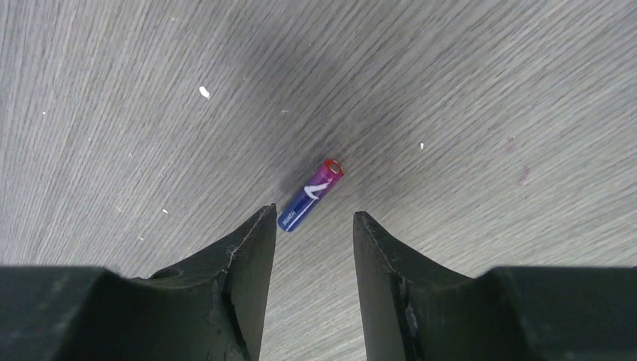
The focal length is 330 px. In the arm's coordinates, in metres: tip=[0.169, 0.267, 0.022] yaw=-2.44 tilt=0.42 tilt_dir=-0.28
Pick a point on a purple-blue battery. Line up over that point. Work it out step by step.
Purple-blue battery: pixel (328, 174)
Going straight down, the gripper lands at: (317, 210)
Gap right in the picture ≈ 0.005 m
Gap up in the picture ≈ 0.020 m
Picture right, in the arm's axes = (cos(yaw), sin(yaw)) = (cos(-2.44), sin(-2.44)) = (-0.764, -0.645)
Picture up, in the arm's axes = (-sin(yaw), cos(yaw)) = (0.645, -0.764)
Move = gap right × picture right + gap up × picture up = 0.005 × (-0.764, -0.645) + 0.020 × (0.645, -0.764) = (0.009, -0.019) m
New position = tip + move = (0.169, 0.267) + (0.009, -0.019) = (0.178, 0.248) m
Length of the move = √(0.009² + (-0.019)²) = 0.021 m
Lined up before the move (within 0.02 m)? 0.021 ≥ 0.02, so no
